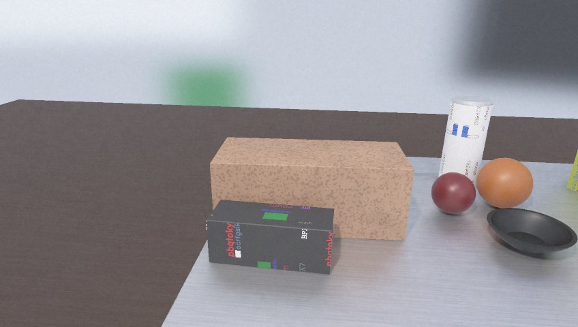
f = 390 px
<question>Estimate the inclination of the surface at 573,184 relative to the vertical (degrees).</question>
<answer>0°.</answer>
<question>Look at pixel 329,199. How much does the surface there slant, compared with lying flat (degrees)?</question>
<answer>90°.</answer>
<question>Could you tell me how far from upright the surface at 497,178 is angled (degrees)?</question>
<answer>26°.</answer>
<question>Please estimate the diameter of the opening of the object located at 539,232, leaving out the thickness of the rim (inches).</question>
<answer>3 inches.</answer>
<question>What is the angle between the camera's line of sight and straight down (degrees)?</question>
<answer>68°.</answer>
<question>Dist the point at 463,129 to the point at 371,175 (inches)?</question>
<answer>8 inches.</answer>
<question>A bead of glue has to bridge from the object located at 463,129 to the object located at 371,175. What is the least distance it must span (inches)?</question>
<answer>4 inches.</answer>
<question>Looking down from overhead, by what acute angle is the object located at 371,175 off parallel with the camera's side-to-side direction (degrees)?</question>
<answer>3°.</answer>
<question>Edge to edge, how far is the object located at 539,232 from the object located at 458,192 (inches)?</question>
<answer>1 inch.</answer>
